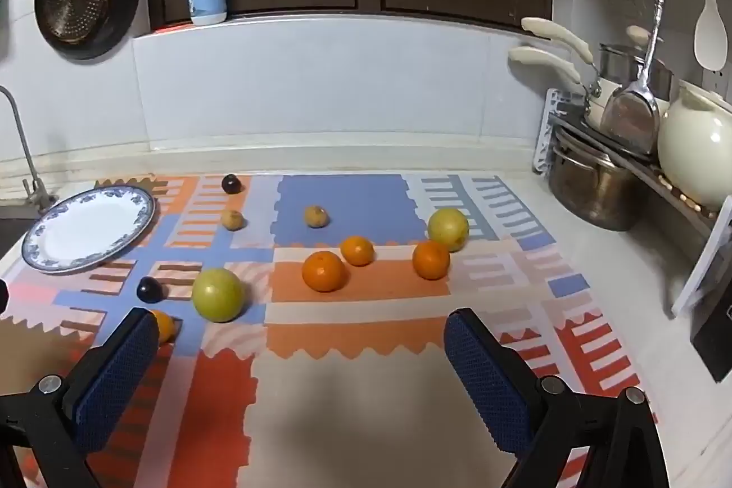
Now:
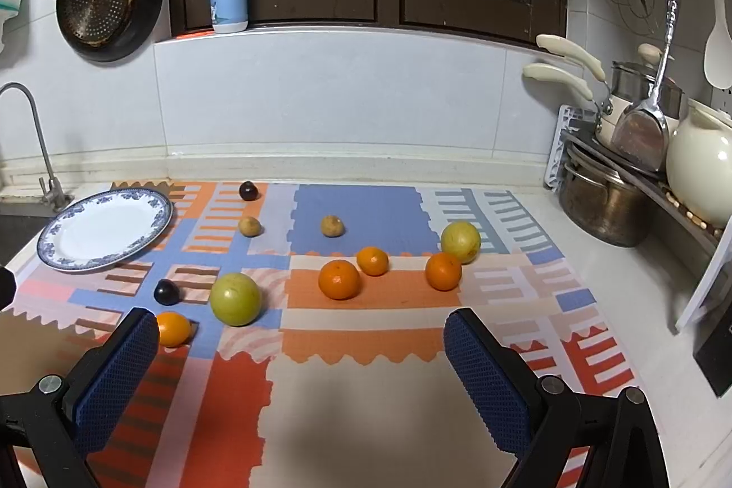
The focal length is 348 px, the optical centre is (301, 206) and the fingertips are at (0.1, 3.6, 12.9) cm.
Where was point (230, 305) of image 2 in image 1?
[211, 301]
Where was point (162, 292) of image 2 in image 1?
[144, 290]
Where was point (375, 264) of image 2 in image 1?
[360, 254]
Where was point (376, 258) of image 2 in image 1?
[360, 248]
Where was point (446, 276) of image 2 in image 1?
[434, 265]
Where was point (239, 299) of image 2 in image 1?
[221, 295]
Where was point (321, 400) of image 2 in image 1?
[312, 394]
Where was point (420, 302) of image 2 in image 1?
[408, 292]
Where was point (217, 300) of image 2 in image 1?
[199, 296]
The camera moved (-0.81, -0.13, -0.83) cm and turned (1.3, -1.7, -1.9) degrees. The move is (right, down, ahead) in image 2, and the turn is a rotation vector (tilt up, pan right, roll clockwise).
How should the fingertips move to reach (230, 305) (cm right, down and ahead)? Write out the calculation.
Match in image 1: (211, 301)
Lens distortion: too large to triangulate
Depth by eye: about 29.0 cm
Right of the camera: about -6.2 cm
Down from the camera: about 8.6 cm
From the fingertips = (right, down, depth) - fingertips = (-6.2, 8.6, 29.0) - (0.1, 3.6, 12.9) = (-6.3, 5.0, 16.1) cm
Between the fingers? no
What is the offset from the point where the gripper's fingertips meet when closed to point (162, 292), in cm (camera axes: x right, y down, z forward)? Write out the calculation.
Match in image 1: (144, 290)
Lens distortion: too large to triangulate
Depth by eye: about 31.8 cm
Right of the camera: about -13.9 cm
Down from the camera: about 8.5 cm
From the fingertips = (right, down, depth) - fingertips = (-13.9, 8.5, 31.8) - (0.1, 3.6, 12.9) = (-14.0, 4.9, 18.9) cm
Between the fingers? no
